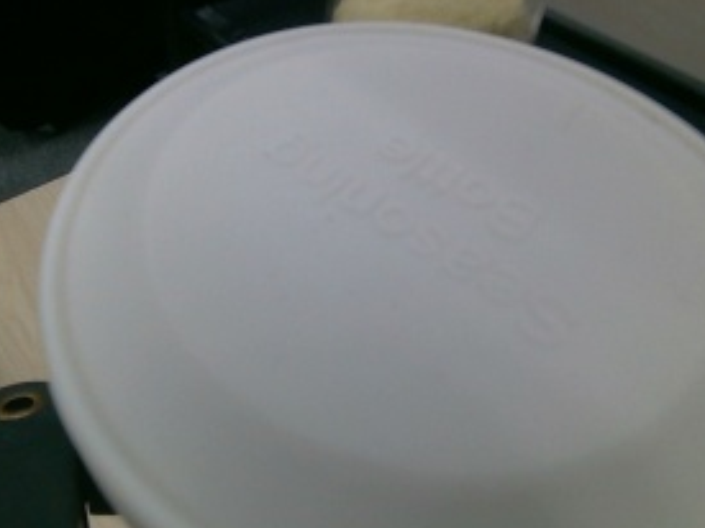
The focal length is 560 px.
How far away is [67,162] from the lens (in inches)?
57.57

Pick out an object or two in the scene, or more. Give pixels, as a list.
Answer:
- lid [434,301]

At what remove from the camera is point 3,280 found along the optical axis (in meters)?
0.494

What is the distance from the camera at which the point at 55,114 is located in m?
1.321

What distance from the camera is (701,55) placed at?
1325 mm

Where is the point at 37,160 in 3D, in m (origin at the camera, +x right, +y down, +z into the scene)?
(-0.871, -0.287, 1.454)

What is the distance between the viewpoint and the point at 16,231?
1.745 ft

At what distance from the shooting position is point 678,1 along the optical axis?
4.245 ft

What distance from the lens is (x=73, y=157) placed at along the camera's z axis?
1.476m

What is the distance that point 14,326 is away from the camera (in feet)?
1.529
